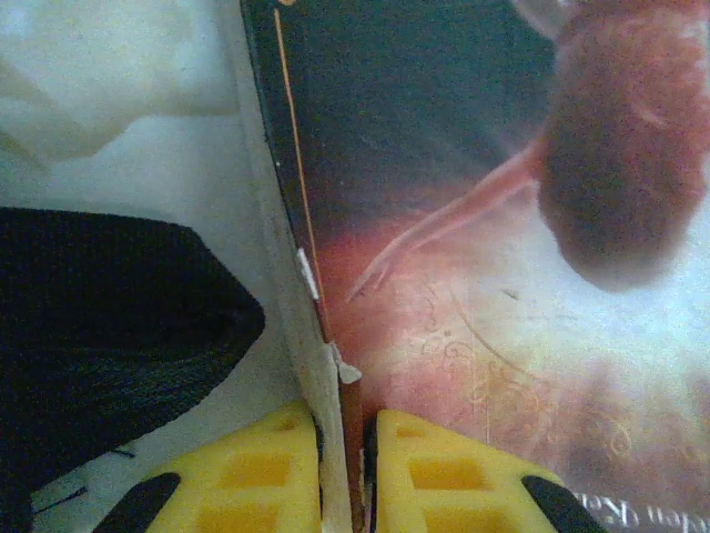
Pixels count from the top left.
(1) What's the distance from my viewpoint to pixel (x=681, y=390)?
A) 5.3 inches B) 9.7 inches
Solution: A
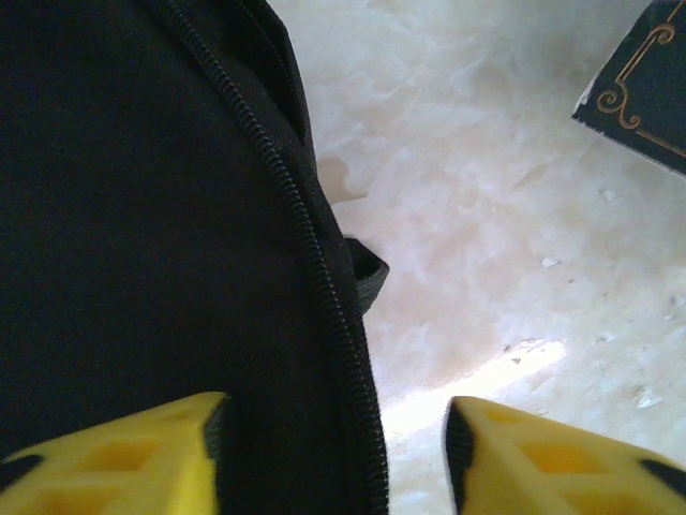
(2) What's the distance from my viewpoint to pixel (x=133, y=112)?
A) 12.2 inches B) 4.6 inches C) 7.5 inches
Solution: B
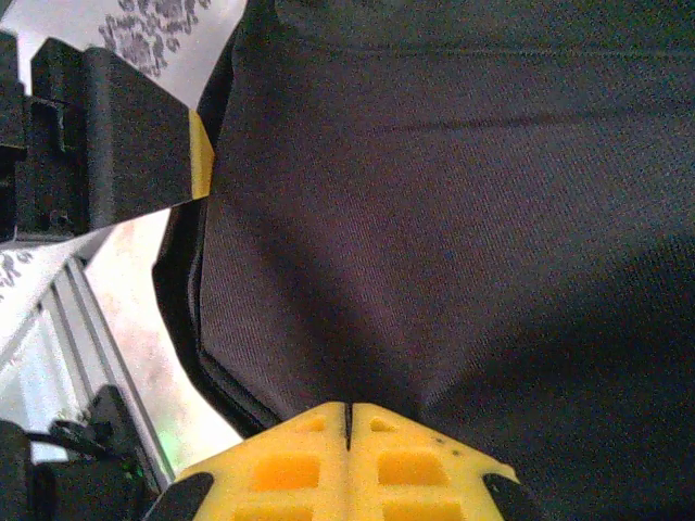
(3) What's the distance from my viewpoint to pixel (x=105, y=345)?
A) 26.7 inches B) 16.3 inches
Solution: B
